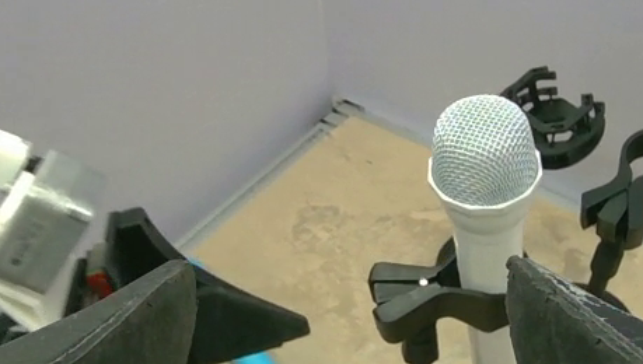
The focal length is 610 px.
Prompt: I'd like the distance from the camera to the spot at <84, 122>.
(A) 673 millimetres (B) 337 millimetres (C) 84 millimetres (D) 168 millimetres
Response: (A) 673 millimetres

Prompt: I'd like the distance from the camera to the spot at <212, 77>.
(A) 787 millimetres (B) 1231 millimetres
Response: (A) 787 millimetres

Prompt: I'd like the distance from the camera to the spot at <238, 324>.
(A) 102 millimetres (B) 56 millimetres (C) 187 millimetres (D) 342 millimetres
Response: (D) 342 millimetres

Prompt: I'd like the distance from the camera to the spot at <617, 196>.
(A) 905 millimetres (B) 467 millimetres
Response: (B) 467 millimetres

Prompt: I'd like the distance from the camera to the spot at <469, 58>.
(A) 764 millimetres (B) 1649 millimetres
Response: (A) 764 millimetres

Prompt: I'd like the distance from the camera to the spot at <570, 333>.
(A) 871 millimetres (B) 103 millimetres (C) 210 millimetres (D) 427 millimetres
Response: (B) 103 millimetres

